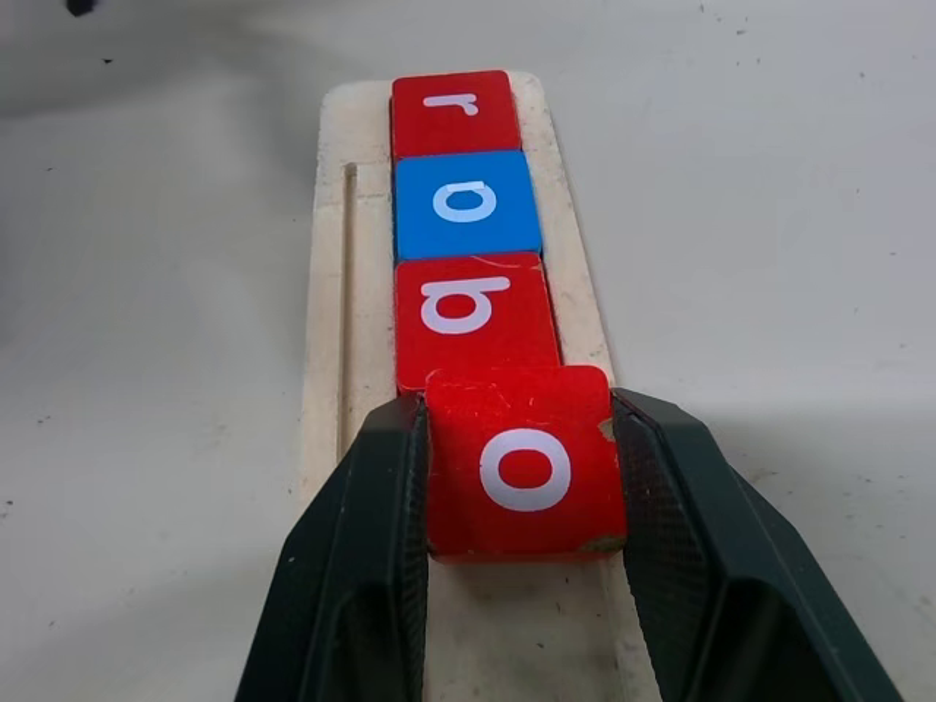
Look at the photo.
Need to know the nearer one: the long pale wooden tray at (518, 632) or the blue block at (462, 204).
long pale wooden tray
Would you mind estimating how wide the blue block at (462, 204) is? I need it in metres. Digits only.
0.03
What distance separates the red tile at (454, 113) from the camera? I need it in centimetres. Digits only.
15
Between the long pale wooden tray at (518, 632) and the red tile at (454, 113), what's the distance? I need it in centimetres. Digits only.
12
